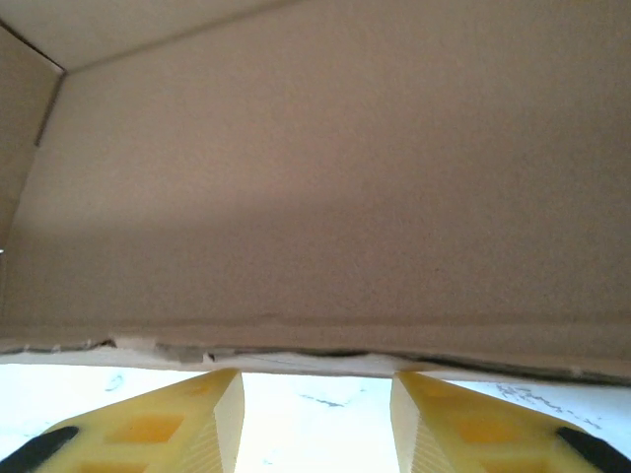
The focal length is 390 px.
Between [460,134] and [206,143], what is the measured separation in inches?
4.30

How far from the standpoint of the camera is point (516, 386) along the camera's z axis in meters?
0.122

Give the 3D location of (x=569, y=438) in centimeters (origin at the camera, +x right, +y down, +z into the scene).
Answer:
(4.2, 3.3, 6.3)

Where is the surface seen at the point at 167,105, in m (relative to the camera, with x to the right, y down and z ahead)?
(-0.073, -0.066, 0.190)

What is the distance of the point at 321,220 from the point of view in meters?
0.148

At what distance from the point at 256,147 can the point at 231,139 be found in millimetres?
15

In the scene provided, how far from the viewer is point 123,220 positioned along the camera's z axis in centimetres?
18.3

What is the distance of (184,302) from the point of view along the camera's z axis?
0.157 m

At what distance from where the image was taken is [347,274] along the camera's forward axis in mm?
138

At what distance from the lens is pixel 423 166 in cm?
13.8

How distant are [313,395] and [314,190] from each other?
7.9cm

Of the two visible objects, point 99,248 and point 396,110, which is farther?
point 99,248

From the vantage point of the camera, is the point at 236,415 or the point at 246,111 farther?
the point at 246,111

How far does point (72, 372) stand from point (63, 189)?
0.306 feet

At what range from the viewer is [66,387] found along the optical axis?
192 mm

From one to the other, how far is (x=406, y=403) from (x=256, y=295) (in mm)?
79

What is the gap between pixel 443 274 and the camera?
127 millimetres

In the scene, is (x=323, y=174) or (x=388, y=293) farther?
(x=323, y=174)

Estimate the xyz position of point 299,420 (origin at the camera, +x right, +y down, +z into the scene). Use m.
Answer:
(-0.006, 0.069, 0.148)

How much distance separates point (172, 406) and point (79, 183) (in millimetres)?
165

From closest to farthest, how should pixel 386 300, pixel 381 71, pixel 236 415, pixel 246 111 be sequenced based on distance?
pixel 236 415
pixel 386 300
pixel 381 71
pixel 246 111

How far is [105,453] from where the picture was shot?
61 mm

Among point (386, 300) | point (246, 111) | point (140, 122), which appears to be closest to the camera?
point (386, 300)
